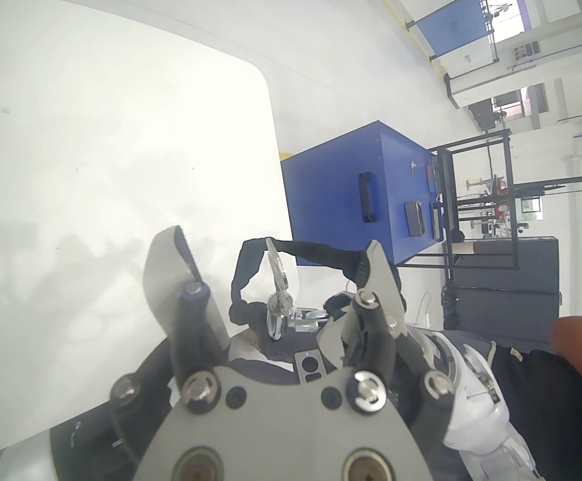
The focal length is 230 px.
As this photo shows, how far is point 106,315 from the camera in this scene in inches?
12.73

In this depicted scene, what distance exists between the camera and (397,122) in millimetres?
2912

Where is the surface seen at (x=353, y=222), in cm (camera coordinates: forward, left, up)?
(69.0, -18.5, 5.4)

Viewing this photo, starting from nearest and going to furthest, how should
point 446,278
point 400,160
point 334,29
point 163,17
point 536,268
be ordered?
point 400,160 → point 163,17 → point 334,29 → point 536,268 → point 446,278

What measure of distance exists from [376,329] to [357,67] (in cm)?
290.7

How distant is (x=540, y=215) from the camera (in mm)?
4363

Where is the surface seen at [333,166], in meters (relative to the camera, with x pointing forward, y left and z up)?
(0.713, -0.131, 0.226)

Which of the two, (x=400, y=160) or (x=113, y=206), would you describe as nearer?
(x=113, y=206)

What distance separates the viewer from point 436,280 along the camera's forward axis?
3922 millimetres

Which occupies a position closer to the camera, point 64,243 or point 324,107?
point 64,243

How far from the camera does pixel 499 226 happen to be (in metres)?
4.096

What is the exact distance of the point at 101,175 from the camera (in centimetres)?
32.6

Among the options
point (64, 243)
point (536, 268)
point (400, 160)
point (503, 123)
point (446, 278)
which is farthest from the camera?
point (503, 123)

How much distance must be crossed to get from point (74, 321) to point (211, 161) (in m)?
0.341

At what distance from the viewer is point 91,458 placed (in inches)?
22.34

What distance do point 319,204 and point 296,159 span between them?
18.9cm

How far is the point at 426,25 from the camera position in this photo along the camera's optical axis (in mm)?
3517

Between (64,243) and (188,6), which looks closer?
(64,243)

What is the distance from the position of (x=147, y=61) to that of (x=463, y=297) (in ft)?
16.556

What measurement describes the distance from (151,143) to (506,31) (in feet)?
22.836

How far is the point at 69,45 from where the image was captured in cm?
29.1

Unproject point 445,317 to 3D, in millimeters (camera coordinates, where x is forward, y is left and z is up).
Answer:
(4171, -2820, -1393)

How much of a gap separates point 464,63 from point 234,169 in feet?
21.550
